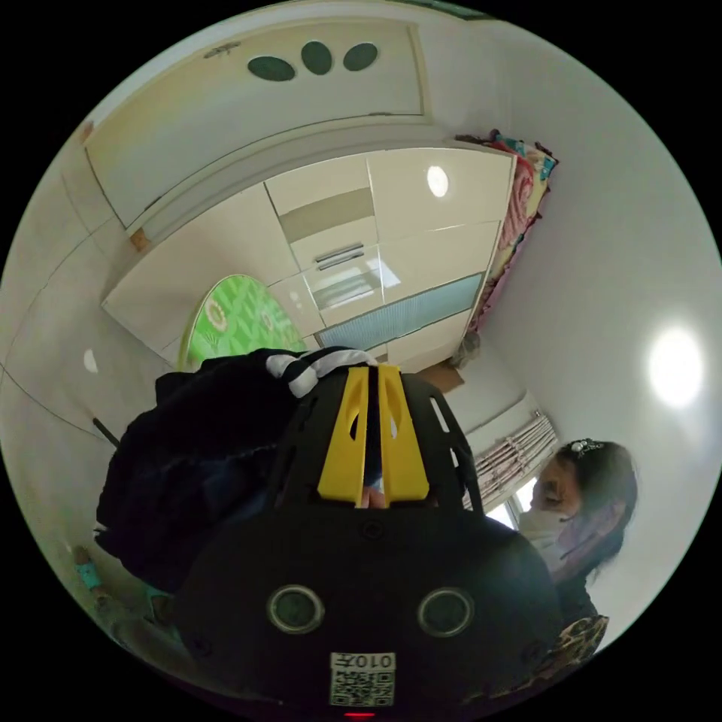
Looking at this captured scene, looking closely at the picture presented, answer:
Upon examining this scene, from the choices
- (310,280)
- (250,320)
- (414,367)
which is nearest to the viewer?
(250,320)

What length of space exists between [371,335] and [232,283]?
5.224ft

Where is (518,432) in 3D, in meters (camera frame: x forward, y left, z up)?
(2.756, -2.492, -1.020)

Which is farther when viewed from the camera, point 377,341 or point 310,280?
point 377,341

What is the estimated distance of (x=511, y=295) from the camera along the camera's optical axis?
8.081 feet

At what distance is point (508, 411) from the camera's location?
3.00 metres

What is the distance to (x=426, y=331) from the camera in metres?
2.35

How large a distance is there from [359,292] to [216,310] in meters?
1.23

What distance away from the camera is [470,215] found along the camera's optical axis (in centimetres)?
117.6

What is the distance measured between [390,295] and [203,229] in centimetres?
136.6

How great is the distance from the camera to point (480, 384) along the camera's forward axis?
10.999 ft

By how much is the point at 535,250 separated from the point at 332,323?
2410 millimetres

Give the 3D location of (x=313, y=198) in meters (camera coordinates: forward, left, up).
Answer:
(0.806, 0.245, 0.825)

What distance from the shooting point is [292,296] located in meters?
1.28

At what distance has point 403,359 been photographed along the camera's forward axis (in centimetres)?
273.1

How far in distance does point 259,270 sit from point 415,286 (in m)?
1.21

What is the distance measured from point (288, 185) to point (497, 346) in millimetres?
3815

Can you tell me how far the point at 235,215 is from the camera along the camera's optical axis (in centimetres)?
71.0

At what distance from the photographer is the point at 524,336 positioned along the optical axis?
102.02 inches

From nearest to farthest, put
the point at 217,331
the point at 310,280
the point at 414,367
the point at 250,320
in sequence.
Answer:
the point at 217,331 → the point at 250,320 → the point at 310,280 → the point at 414,367

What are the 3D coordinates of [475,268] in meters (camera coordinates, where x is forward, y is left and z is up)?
(1.704, -1.065, 0.954)

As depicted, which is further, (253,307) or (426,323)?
(426,323)

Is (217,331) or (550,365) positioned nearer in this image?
(217,331)
